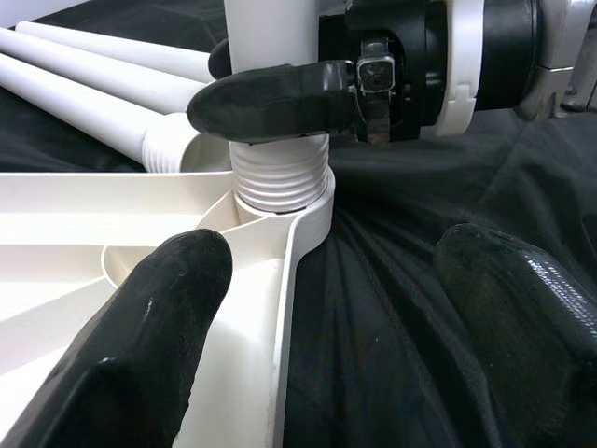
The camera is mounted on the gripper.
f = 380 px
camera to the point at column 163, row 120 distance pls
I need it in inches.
Approx. 9.3 in.
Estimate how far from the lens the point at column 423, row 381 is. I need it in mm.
Approx. 143 mm.
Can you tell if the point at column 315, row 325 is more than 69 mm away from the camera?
Yep.
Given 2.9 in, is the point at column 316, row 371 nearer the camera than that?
Nope.
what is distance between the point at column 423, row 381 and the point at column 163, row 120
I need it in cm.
Approx. 20.3 cm.
